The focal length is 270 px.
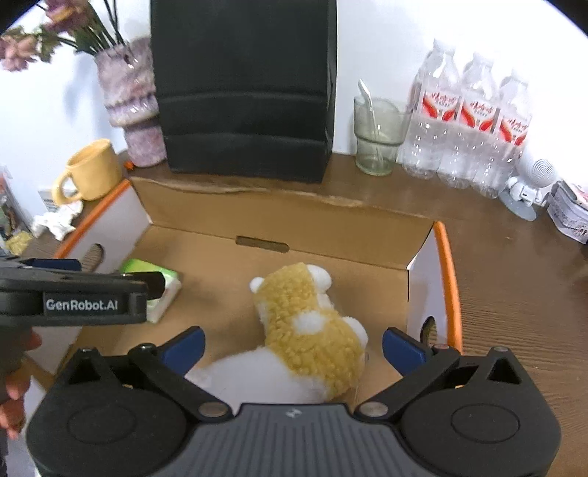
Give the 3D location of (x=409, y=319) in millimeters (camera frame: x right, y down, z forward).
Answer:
(100, 48, 222)

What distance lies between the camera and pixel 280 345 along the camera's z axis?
0.164 m

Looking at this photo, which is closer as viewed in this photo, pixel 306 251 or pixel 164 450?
pixel 164 450

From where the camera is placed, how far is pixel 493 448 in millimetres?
34

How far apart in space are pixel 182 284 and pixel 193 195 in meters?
0.092

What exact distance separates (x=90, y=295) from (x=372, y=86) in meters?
0.440

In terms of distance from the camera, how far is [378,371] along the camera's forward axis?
0.652ft

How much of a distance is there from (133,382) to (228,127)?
35.3cm

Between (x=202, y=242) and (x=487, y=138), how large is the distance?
0.423 meters

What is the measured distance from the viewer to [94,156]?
331mm

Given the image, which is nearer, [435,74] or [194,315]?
[194,315]

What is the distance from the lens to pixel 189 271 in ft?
0.879

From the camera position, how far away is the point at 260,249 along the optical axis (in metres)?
0.286

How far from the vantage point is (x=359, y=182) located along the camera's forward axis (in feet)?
1.255

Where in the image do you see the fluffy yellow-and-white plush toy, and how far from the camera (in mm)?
[312,326], 166 mm

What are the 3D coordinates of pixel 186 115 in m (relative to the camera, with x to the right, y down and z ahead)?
(-0.158, -0.218, 0.334)

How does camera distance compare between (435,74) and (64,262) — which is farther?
(435,74)

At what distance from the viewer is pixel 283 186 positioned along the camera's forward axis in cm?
37.6
